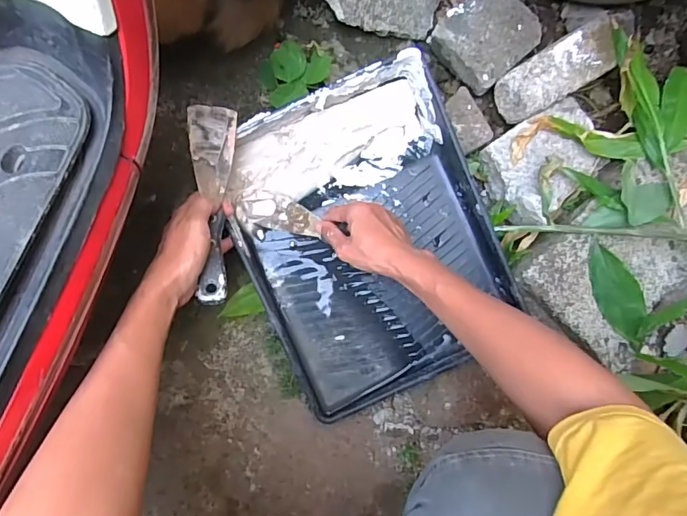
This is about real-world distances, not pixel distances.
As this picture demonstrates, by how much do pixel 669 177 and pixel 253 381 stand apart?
0.556 metres

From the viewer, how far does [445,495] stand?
294mm

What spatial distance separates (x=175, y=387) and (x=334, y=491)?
235 mm

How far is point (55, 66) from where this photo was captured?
29.3 centimetres

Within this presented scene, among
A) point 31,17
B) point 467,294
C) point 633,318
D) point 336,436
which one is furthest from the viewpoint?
point 336,436

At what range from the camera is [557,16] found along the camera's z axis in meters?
0.663

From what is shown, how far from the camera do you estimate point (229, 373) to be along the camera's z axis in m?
0.591

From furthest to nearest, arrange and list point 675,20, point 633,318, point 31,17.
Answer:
point 675,20 > point 633,318 > point 31,17

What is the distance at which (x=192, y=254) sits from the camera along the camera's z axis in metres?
0.418

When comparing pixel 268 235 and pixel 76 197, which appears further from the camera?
pixel 268 235

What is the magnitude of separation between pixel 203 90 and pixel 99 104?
33.2 cm

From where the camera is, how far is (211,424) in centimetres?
58.3

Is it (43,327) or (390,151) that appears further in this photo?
(390,151)

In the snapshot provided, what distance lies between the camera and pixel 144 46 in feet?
0.941

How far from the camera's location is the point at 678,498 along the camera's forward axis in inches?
9.22

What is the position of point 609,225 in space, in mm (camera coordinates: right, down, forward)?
(308, -38, 552)

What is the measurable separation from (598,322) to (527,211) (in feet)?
0.494

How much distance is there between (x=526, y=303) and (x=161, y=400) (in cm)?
45.7

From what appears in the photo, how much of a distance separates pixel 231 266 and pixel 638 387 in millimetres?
508

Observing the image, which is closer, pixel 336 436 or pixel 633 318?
pixel 633 318

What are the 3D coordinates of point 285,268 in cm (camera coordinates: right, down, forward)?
(-7.0, 1.2, 58.0)

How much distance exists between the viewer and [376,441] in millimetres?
609

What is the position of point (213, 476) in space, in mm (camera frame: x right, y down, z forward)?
(-158, 267, 581)
